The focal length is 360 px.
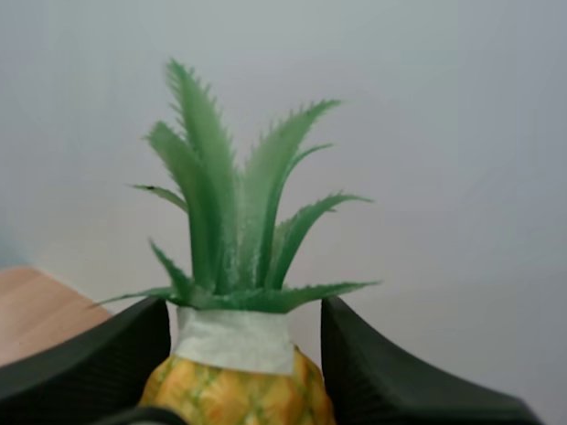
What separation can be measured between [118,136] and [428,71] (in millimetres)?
275

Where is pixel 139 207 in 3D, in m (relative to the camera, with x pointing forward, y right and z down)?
(0.370, -0.150, -0.006)

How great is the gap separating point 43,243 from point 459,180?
50.6 cm

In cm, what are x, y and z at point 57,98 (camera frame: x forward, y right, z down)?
(34.6, -22.2, -11.2)

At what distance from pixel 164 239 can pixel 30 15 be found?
23.5 cm

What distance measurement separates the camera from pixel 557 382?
27.0 centimetres

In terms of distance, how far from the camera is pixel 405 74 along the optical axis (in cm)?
22.2

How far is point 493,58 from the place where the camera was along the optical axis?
0.20 m

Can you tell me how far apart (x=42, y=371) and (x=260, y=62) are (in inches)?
9.14

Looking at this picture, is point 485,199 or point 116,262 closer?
point 485,199

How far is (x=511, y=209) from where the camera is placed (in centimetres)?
23.2

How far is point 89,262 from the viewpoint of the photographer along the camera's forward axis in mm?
451

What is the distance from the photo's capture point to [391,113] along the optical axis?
23.5cm

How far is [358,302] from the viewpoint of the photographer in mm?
312

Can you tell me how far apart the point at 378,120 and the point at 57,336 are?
0.54 m

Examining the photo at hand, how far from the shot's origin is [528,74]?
19.7cm

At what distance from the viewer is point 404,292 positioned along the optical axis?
290mm

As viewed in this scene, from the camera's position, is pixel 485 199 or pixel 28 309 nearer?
pixel 485 199

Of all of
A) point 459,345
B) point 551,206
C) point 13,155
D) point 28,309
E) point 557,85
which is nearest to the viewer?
point 557,85

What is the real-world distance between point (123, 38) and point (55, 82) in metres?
0.10

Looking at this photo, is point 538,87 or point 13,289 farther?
point 13,289

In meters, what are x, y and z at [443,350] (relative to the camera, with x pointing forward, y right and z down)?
(0.298, 0.137, 0.118)

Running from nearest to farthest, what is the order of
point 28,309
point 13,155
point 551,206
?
point 551,206 → point 13,155 → point 28,309
